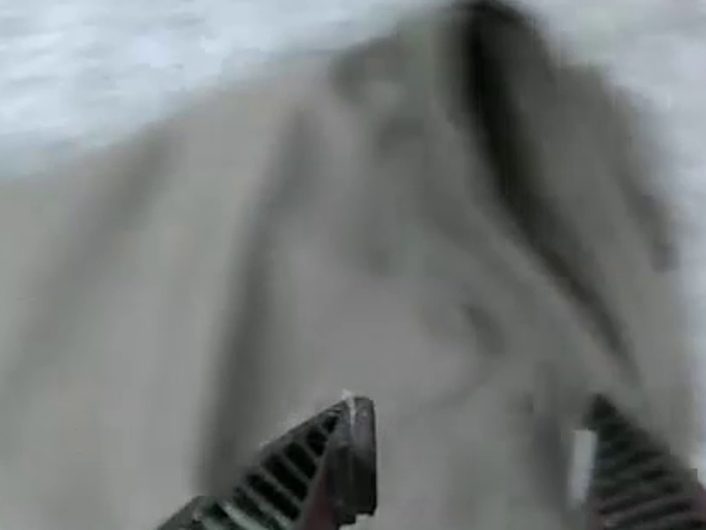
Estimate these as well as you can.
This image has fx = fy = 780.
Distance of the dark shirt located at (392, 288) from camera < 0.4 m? Yes
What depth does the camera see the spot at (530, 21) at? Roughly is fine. The spot at (530, 21) is at a depth of 21 cm.
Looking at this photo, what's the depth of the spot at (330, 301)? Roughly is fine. From the lens, the spot at (330, 301) is about 21 cm away.
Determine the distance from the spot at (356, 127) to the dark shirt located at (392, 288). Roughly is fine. The distance separating the spot at (356, 127) and the dark shirt located at (392, 288) is roughly 4 cm.
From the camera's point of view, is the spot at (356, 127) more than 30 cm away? No
